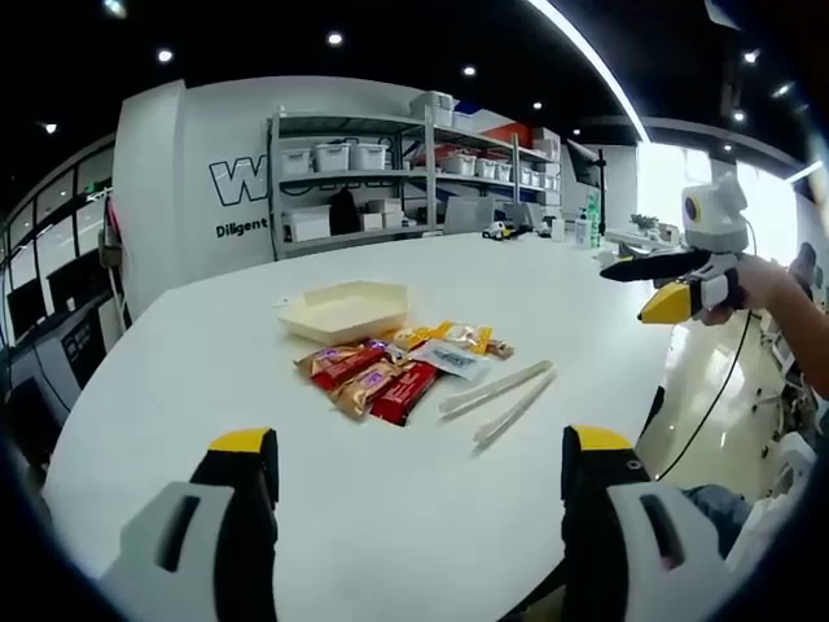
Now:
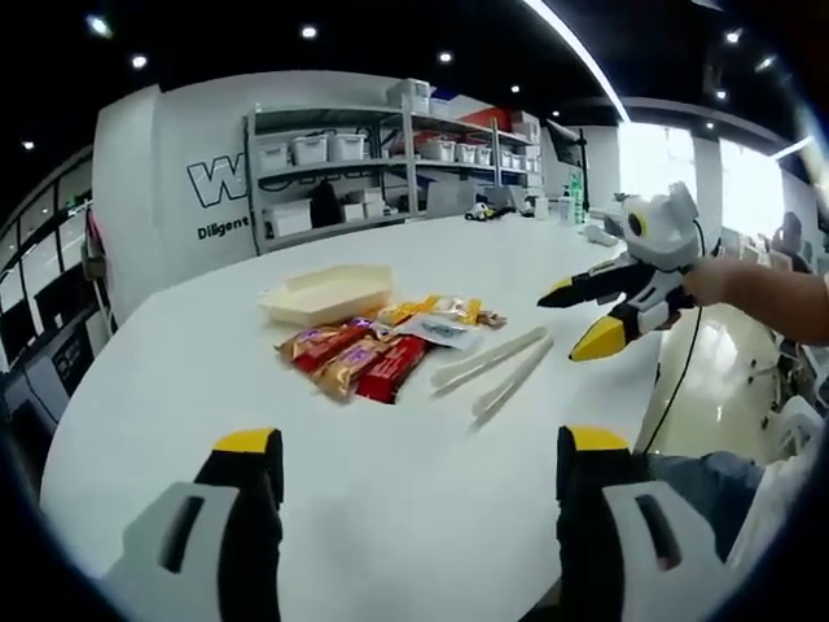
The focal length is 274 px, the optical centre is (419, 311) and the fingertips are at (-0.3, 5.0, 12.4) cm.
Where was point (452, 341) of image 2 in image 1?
[461, 370]
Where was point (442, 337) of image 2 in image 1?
[452, 365]
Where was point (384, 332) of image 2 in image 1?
[398, 356]
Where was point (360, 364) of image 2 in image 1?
[376, 387]
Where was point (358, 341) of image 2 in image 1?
[374, 364]
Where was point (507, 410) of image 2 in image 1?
[507, 437]
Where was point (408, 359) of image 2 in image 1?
[420, 385]
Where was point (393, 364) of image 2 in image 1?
[406, 390]
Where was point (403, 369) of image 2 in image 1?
[415, 395]
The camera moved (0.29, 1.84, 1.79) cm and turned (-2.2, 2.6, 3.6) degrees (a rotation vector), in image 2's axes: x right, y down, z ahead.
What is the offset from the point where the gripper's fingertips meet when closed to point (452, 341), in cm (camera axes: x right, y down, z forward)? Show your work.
Match in image 1: (461, 370)
Lens distortion: too large to triangulate
Depth by eye ≈ 25.9 cm
Right of the camera = (x − centre x) × depth / focal length = (452 − 419) × 25.9 / 274 = 3.1 cm
Down from the camera = (y − centre y) × depth / focal length = (341 − 311) × 25.9 / 274 = 2.8 cm
Offset = (right, down, depth) − fingertips = (3.1, 2.8, 25.9) − (-0.3, 5.0, 12.4) = (3.4, -2.2, 13.5) cm
Is that point where the fingertips would close? no
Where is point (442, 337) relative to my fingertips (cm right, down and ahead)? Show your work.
Match in image 1: (452, 365)
Lens distortion: too large to triangulate
Depth by eye ≈ 26.5 cm
Right of the camera = (x − centre x) × depth / focal length = (442 − 419) × 26.5 / 274 = 2.2 cm
Down from the camera = (y − centre y) × depth / focal length = (337 − 311) × 26.5 / 274 = 2.5 cm
Offset = (right, down, depth) − fingertips = (2.2, 2.5, 26.5) − (-0.3, 5.0, 12.4) = (2.5, -2.5, 14.1) cm
Is that point where the fingertips would close? no
